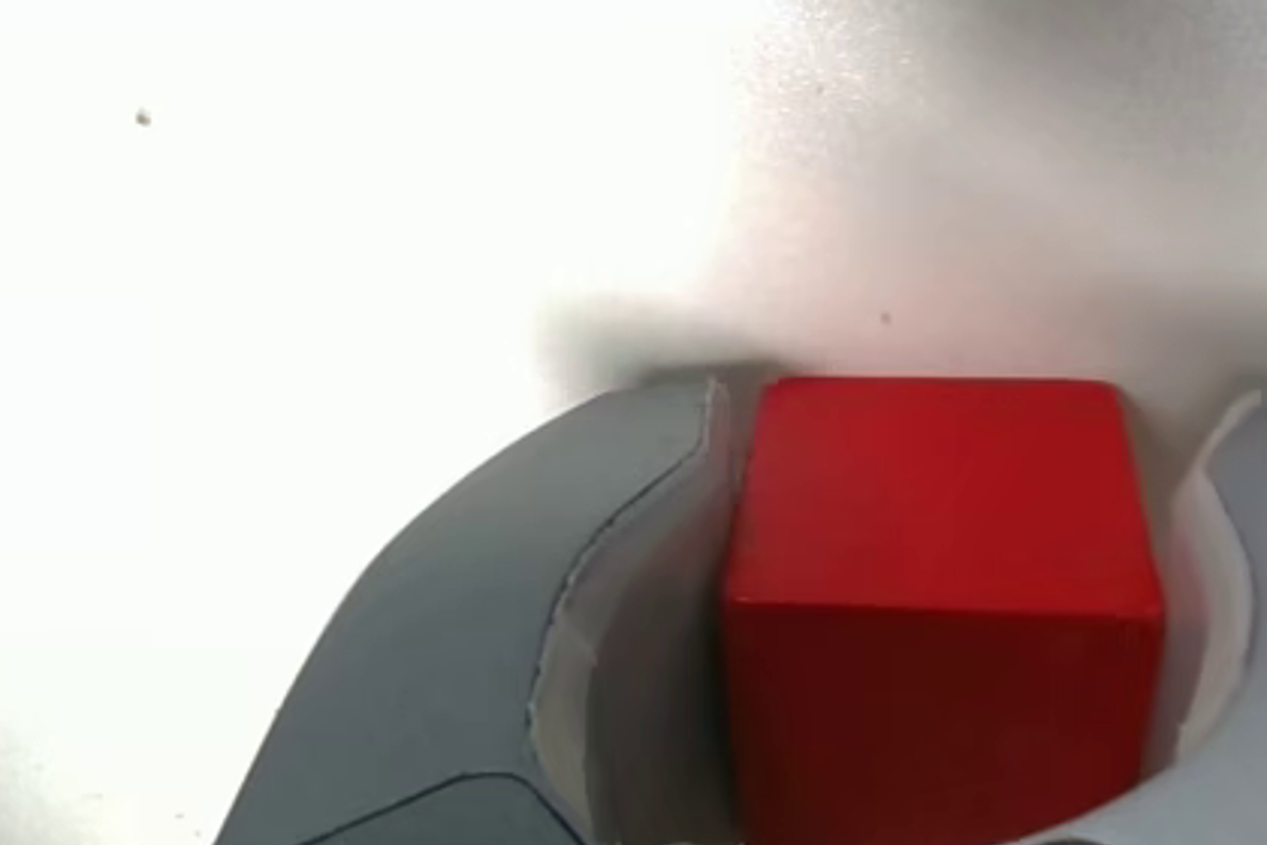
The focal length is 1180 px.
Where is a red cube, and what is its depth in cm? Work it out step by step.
Location: (942, 580)
Opposite edges: (722, 618), (1162, 618)
Span in pixels = 1162 - 722 = 440 px
True span ≈ 3.9 cm
Distance = focal length × true span / span in pixels = 1180 × 3.9 / 440 = 10.5 cm
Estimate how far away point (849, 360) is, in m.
0.136
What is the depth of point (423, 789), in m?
0.076
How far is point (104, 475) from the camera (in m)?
0.166
